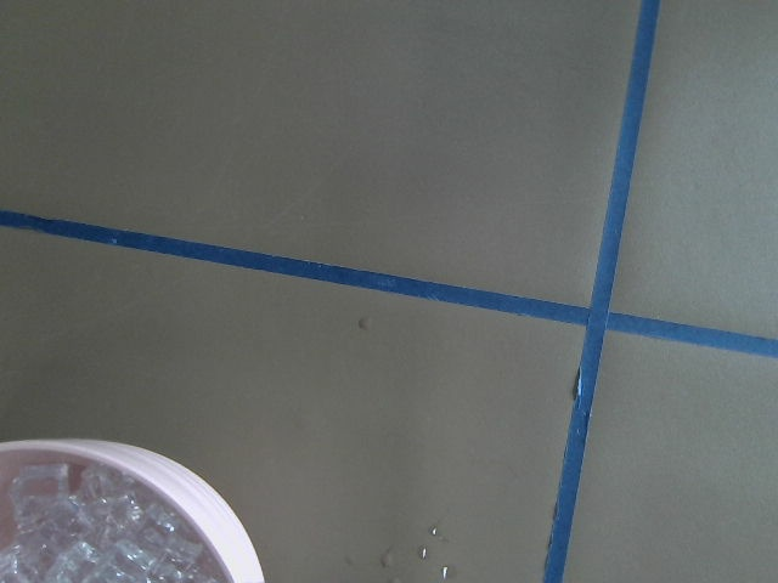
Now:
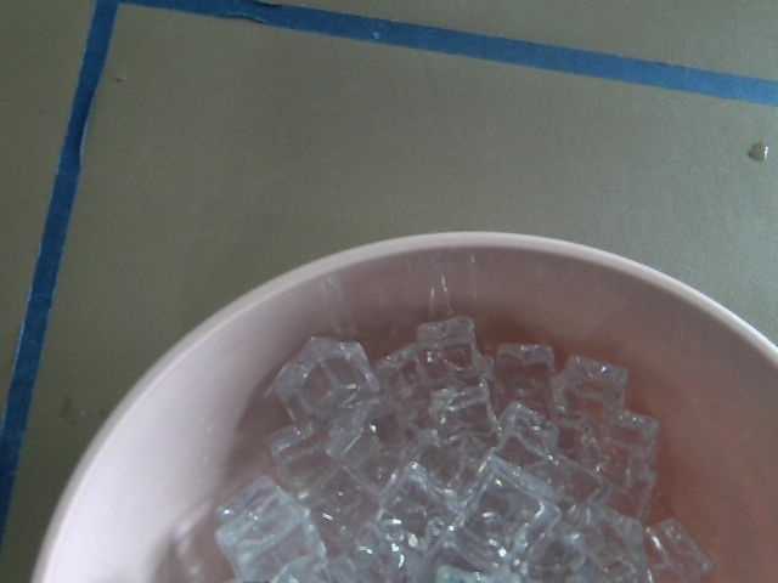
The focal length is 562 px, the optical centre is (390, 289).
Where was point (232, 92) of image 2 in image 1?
[21, 280]
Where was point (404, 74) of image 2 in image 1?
[131, 268]
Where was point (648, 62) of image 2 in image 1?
[295, 259]
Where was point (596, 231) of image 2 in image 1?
[255, 378]
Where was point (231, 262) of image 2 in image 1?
[20, 394]
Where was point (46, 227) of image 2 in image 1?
out of view
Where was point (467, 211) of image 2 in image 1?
[170, 363]
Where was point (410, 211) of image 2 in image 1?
[132, 363]
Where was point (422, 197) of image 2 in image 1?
[141, 353]
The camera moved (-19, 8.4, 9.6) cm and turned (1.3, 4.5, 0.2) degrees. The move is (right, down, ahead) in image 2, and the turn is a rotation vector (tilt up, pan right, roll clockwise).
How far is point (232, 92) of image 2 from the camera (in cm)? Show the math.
In image 1: (21, 280)
Lens distortion: small
Corrected for the turn = (21, 280) rotated by (-1.3, -4.5, -0.2) degrees = (-46, 294)
Disparity in x = -46 - 232 = -278 px
Pixels from centre = -46 - 390 = -436 px
Depth = (focal length * move right - pixels from centre * move ahead) / disparity = (562 * (-19) - (-436) * 9.6) / (-278) = (-10678 - (-4185.6)) / (-278) = -6492.4 / (-278) = 23.4 cm
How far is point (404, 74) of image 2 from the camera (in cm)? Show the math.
In image 1: (131, 268)
Lens distortion: small
Corrected for the turn = (131, 268) rotated by (-1.3, -4.5, -0.2) degrees = (75, 281)
Disparity in x = 75 - 404 = -329 px
Pixels from centre = 75 - 390 = -315 px
Depth = (focal length * move right - pixels from centre * move ahead) / disparity = (562 * (-19) - (-315) * 9.6) / (-329) = (-10678 - (-3024)) / (-329) = -7654 / (-329) = 23.3 cm
